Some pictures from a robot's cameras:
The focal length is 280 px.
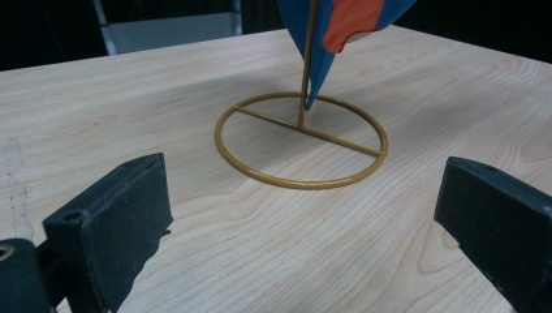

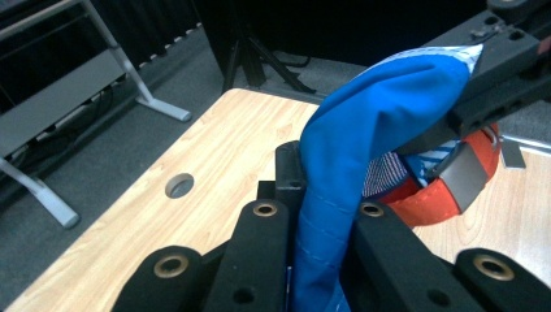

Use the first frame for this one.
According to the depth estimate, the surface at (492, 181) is 6 centimetres from the camera.
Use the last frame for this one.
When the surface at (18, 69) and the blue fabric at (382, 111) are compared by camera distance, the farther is the surface at (18, 69).
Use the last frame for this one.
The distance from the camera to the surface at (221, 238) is 38 centimetres.
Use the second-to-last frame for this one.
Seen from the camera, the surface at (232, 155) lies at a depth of 23 centimetres.
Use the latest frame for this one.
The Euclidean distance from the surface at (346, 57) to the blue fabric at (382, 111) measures 158 centimetres.
